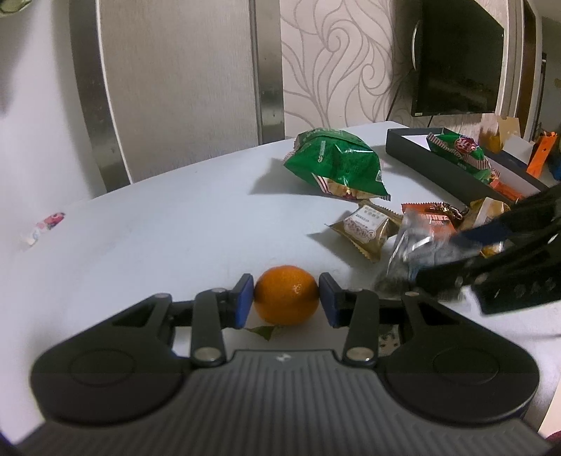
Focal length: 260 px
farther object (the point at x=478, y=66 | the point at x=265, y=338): the point at x=478, y=66
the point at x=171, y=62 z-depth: 36.3 cm
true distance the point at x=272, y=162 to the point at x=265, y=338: 28.0 cm
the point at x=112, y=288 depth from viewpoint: 19.3 cm
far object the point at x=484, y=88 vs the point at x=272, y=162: the point at x=484, y=88
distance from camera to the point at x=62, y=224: 27.5 cm
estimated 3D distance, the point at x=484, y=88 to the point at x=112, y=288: 147.2 cm
